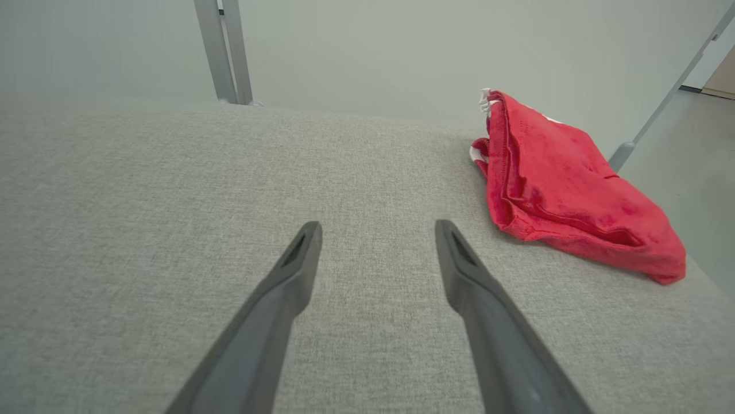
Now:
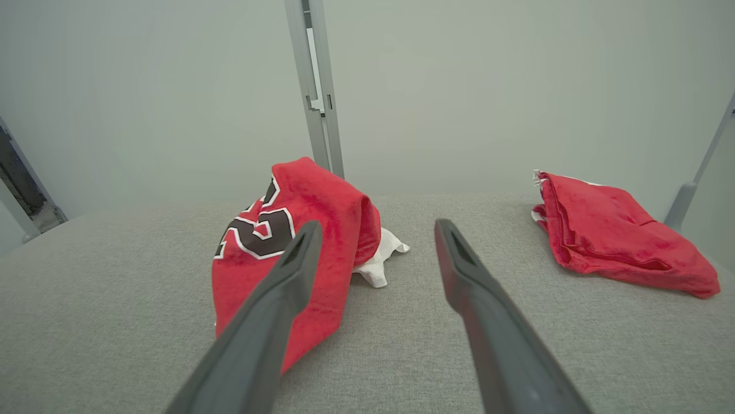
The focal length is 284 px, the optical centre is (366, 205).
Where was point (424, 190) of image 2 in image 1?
[354, 115]
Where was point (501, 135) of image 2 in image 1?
[452, 55]
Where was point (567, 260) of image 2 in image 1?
[507, 219]
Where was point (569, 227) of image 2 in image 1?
[519, 172]
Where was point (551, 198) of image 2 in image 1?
[500, 129]
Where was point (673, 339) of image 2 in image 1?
[632, 347]
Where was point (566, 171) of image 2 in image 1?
hidden
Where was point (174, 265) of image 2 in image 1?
out of view
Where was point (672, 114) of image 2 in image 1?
[634, 62]
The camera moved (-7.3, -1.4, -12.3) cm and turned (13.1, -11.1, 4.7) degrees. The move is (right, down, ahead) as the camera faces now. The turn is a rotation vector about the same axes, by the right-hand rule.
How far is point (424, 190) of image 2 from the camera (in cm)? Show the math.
Same point in image 1: (354, 115)
Lens distortion: small
Without the rotation = (354, 115) rotated by (-13.1, 11.1, -4.7) degrees = (404, 181)
Parallax in x = 404 - 424 = -20 px
Pixels from centre = 404 - 366 = 38 px
Depth = (focal length * move right - pixels from centre * move ahead) / parallax = (284 * (-7.3) - 38 * (-12.3)) / (-20) = (-2073.2 - (-467.4)) / (-20) = -1605.8 / (-20) = 80.3 cm
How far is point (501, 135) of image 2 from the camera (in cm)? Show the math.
Same point in image 1: (452, 55)
Lens distortion: small
Without the rotation = (452, 55) rotated by (-13.1, 11.1, -4.7) degrees = (495, 114)
Parallax in y = 114 - 135 = -21 px
Pixels from centre = 114 - 205 = -91 px
Depth = (focal length * move down - pixels from centre * move ahead) / parallax = (284 * (-1.4) - (-91) * (-12.3)) / (-21) = (-397.6 - 1119.3) / (-21) = -1516.9 / (-21) = 72.2 cm
